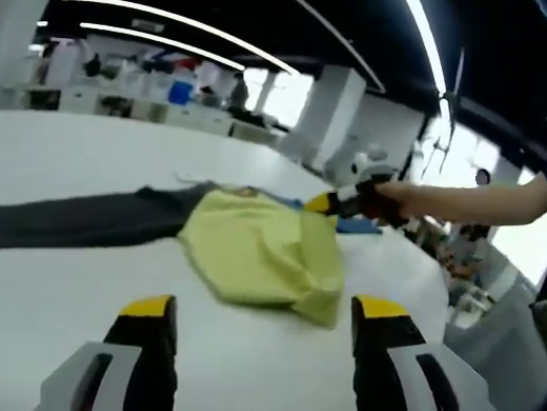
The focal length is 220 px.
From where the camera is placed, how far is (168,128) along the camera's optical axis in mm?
880

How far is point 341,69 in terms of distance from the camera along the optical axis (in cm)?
365.5

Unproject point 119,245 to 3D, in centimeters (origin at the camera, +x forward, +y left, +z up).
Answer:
(22.1, 18.6, -4.8)

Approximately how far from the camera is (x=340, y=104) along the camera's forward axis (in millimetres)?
3811

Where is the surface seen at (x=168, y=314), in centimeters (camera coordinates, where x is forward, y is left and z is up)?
(7.8, 4.3, -4.6)

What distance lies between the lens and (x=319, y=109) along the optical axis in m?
4.065

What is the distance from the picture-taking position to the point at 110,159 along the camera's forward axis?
15.92 inches

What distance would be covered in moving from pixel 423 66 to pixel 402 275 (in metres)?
3.662

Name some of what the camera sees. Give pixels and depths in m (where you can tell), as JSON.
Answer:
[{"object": "yellow-green garment", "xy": [258, 252], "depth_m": 0.321}, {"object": "white table", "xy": [54, 294]}]

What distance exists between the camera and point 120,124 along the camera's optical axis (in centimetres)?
66.7

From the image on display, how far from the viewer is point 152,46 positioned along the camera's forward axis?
13.373 ft

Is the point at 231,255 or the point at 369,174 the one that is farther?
the point at 369,174

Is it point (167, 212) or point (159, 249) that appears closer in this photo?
point (159, 249)

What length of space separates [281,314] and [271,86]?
5941 mm

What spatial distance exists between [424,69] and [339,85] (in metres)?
1.734

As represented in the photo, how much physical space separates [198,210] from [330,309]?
0.846 ft

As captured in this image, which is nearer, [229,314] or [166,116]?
[229,314]

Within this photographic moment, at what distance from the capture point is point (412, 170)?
3.312ft
